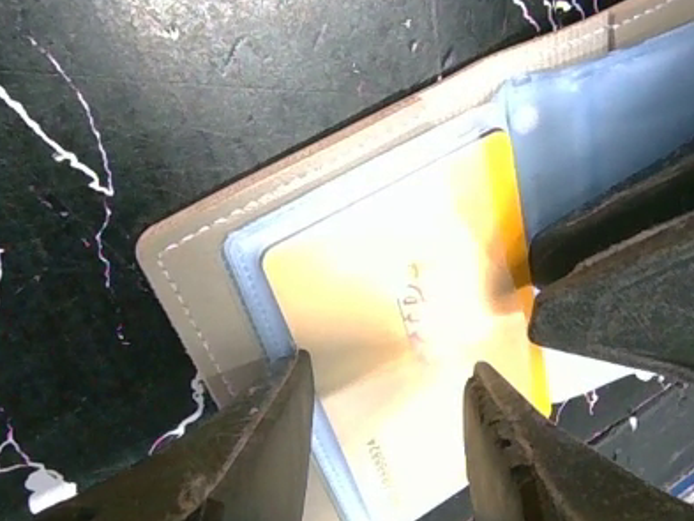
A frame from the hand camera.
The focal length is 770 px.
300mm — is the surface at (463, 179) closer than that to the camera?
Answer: Yes
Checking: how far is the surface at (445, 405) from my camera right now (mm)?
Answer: Around 172mm
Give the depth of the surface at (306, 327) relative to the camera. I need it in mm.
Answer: Around 147mm
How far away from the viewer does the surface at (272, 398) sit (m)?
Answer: Around 0.116m
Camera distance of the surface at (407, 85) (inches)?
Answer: Around 5.6in
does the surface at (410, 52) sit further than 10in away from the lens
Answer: No
